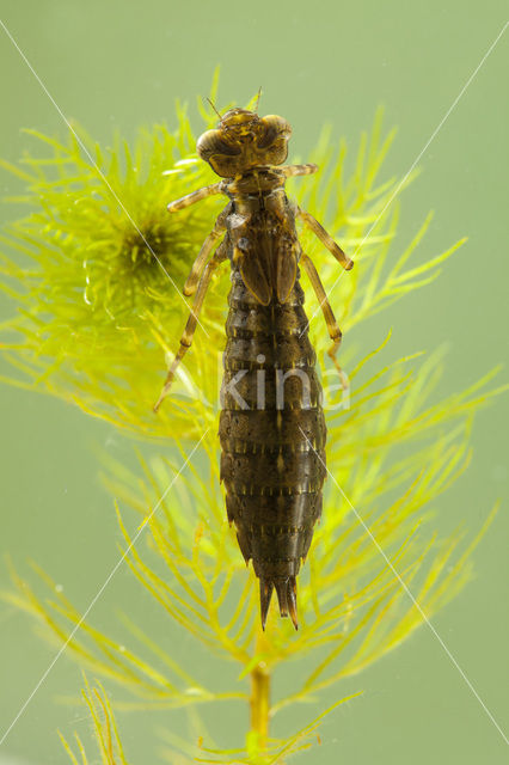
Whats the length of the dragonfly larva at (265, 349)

about 41 mm

